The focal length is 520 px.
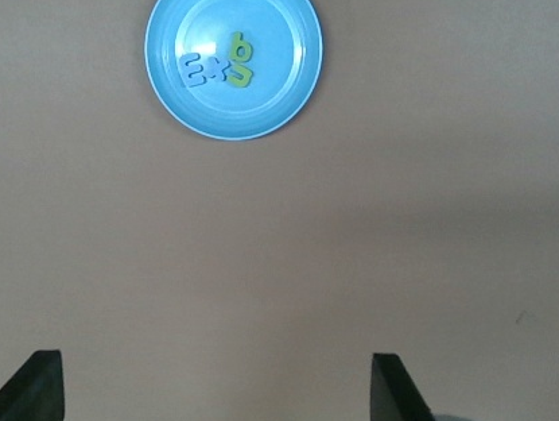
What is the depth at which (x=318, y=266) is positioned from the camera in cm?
66.4

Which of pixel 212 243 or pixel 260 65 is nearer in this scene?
pixel 260 65

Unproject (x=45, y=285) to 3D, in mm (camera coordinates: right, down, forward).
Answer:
(-302, 96, 658)

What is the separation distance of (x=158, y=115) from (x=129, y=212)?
12.6 cm

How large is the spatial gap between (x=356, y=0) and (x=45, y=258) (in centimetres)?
49.2

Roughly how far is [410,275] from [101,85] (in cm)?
44.5

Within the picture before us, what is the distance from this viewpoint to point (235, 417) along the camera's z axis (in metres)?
0.712

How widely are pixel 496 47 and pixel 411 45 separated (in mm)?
99

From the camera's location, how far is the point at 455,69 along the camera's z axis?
2.010 feet

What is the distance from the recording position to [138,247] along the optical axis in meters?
0.650

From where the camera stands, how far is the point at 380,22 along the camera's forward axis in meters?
0.597

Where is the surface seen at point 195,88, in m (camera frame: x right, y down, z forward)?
(-0.098, -0.142, 0.600)

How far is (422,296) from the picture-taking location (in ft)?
2.227

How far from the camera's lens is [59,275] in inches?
25.83

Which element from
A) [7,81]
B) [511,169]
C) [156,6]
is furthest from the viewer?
[511,169]

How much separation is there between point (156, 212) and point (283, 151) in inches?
6.81

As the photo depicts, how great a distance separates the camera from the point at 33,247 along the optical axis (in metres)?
0.645

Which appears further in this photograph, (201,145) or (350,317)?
(350,317)

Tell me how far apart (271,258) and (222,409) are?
0.729 feet

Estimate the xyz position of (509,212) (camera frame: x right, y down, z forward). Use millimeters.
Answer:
(282, 2, 657)

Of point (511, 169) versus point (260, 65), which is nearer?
point (260, 65)

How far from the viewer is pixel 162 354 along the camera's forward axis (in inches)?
27.01

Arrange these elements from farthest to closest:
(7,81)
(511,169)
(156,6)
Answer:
(511,169) → (7,81) → (156,6)
